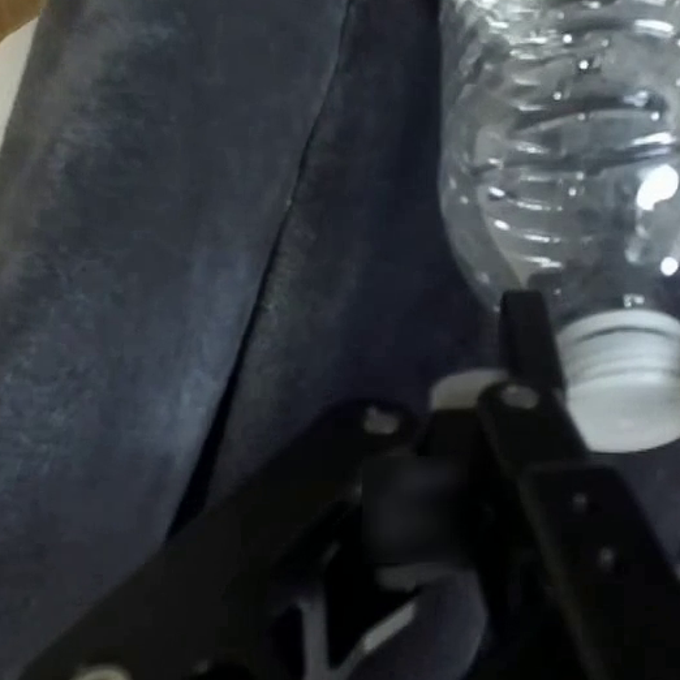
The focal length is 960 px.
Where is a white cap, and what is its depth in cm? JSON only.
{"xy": [624, 347], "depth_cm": 15.9}
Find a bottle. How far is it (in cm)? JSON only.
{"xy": [601, 167], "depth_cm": 17.4}
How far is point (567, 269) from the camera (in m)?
0.17
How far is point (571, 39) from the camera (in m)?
0.19
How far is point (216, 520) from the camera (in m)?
0.10
